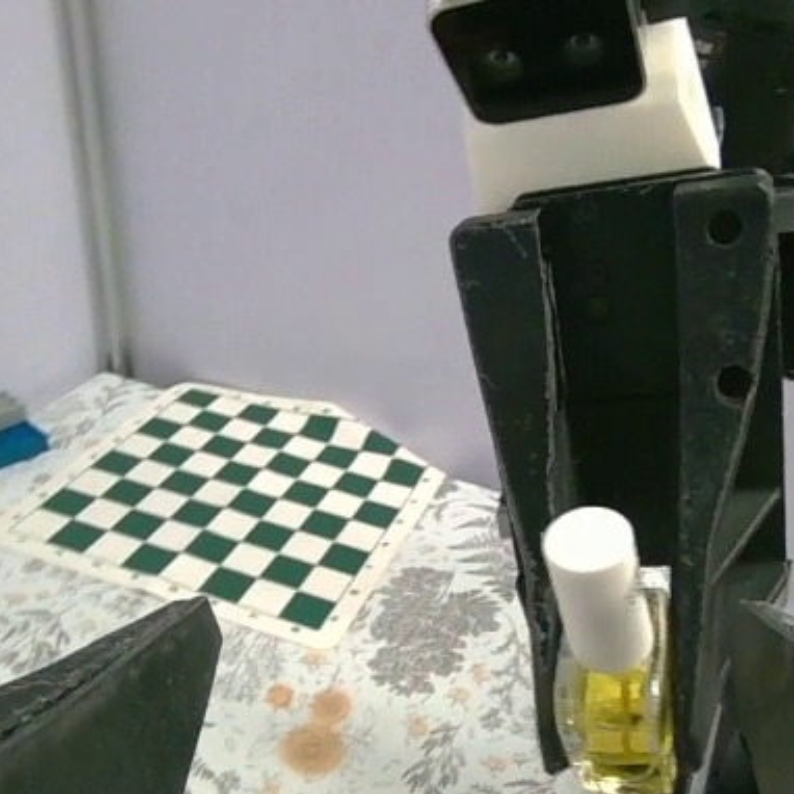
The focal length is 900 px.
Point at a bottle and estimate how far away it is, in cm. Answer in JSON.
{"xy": [612, 674], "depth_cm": 17.0}
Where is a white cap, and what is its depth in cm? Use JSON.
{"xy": [587, 541], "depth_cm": 15.5}
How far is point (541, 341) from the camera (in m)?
0.202
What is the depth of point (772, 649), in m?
0.126
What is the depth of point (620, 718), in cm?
17.1
